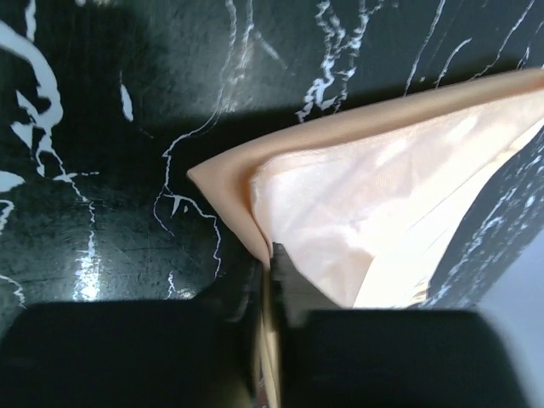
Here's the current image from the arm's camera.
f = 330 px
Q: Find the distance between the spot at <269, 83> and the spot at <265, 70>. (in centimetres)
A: about 0.5 cm
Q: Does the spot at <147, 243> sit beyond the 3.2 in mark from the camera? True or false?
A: true
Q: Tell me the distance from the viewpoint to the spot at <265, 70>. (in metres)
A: about 0.113 m
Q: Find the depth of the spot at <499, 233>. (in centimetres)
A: about 40.6 cm
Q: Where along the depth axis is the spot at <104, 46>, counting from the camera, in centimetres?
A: about 8.5 cm
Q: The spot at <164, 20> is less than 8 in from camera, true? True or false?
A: true
